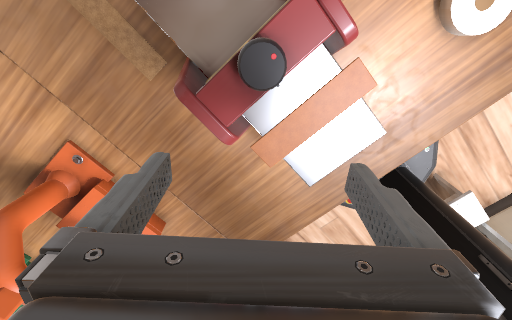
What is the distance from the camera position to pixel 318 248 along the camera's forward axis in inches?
2.92

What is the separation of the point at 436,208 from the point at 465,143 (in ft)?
2.462

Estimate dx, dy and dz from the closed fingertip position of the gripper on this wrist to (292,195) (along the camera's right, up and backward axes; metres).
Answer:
(0.065, -0.058, -0.314)

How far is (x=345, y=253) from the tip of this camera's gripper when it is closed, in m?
0.095

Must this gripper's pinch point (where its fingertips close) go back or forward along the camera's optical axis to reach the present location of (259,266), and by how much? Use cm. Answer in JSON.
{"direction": "back", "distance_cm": 9.7}

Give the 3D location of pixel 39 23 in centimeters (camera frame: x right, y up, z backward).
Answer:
(-30.1, 18.9, -35.9)

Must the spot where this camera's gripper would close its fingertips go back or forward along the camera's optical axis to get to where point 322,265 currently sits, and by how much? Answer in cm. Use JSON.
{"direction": "back", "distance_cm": 9.5}

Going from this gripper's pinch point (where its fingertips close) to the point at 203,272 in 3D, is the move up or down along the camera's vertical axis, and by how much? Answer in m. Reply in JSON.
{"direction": "down", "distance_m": 0.021}

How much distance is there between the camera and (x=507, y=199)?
1.463 meters

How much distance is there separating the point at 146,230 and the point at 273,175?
24.8 centimetres

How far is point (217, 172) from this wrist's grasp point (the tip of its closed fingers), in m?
0.303

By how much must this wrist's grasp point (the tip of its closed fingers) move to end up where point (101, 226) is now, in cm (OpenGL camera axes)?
(-5.9, -1.7, 6.9)

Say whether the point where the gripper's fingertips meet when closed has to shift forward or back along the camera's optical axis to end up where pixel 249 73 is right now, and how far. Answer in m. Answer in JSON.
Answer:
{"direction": "forward", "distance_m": 0.034}

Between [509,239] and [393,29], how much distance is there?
1.579 m

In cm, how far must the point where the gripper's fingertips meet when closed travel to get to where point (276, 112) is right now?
16.1

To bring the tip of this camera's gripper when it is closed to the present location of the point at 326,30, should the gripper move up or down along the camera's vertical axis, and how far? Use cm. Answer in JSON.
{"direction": "up", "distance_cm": 10.8}

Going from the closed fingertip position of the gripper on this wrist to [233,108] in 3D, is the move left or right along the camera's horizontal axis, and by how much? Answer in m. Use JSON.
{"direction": "left", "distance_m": 0.022}

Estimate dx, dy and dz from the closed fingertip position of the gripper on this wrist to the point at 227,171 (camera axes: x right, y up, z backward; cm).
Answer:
(-5.3, -1.3, -29.4)

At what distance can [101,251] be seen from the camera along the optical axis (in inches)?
2.68

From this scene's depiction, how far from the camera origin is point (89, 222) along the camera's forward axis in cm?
9.6
